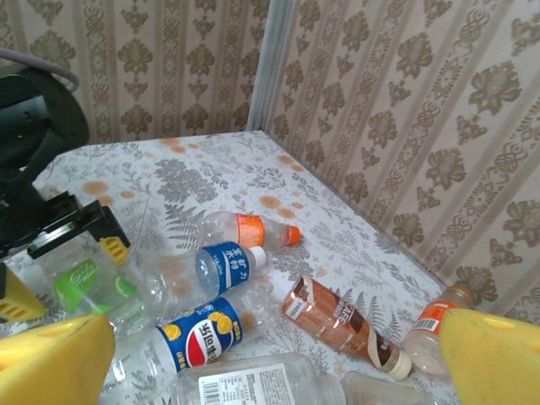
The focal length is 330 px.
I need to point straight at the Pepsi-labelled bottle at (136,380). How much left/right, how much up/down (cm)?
Left by 13.9 cm, down by 23.3 cm
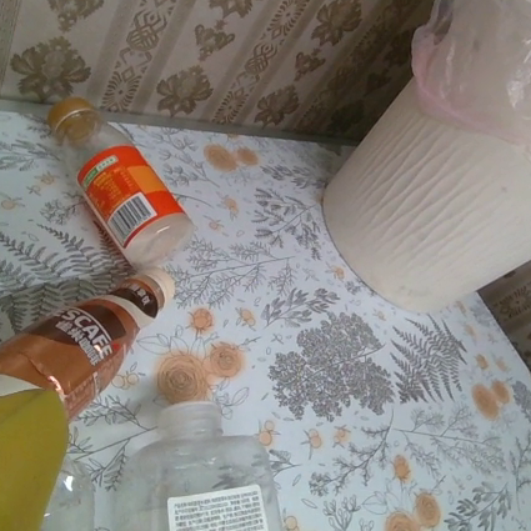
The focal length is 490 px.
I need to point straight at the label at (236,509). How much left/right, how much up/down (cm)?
Left by 3.7 cm, down by 19.3 cm
